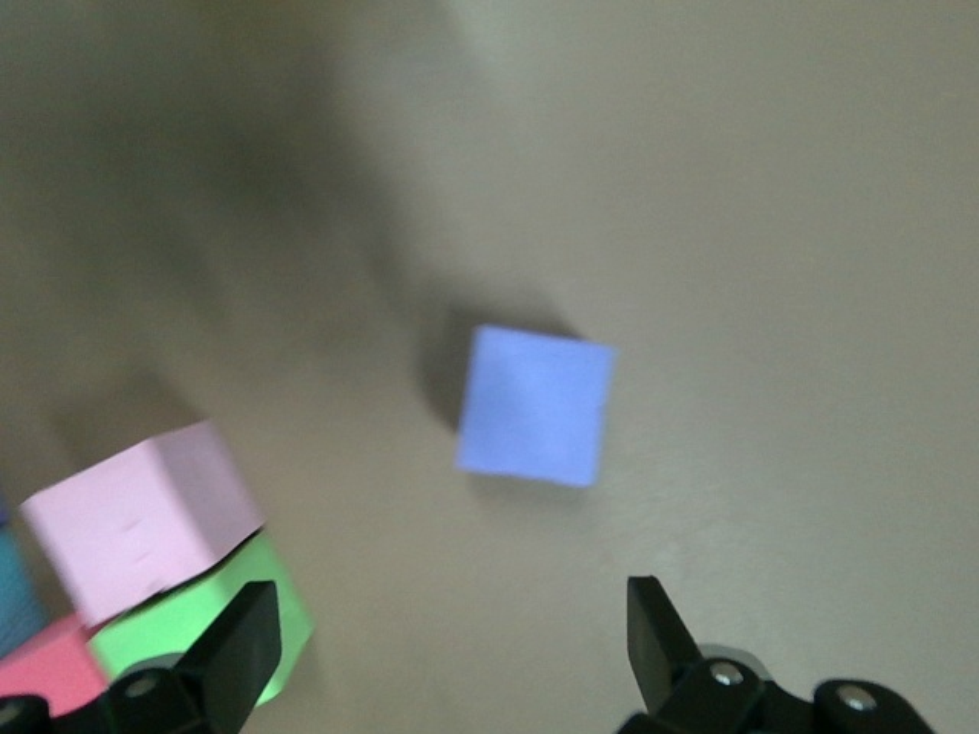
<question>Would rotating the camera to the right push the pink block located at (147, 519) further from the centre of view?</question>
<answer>Yes.</answer>
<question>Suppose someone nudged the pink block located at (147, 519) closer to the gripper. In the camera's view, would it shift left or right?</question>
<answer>Right.</answer>
